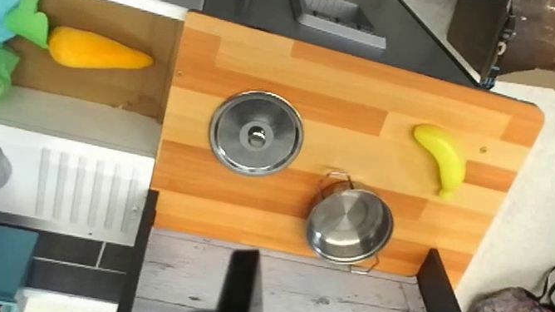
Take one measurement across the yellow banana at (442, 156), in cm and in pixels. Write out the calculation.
Actual span ≈ 8.4 cm
Edges: (428, 124), (457, 191)
Span in the image = √((457 − 428)² + (191 − 124)²) = 73 px
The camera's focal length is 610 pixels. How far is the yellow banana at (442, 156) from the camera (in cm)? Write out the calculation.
Distance from the camera = focal length × actual span / span in the image = 610 × 8.4 / 73 = 70.2 cm
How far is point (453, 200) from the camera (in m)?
0.702
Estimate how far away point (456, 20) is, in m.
1.109
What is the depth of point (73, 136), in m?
0.650
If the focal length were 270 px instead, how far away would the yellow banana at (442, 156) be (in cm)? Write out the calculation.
Distance from the camera = focal length × actual span / span in the image = 270 × 8.4 / 73 = 31.1 cm
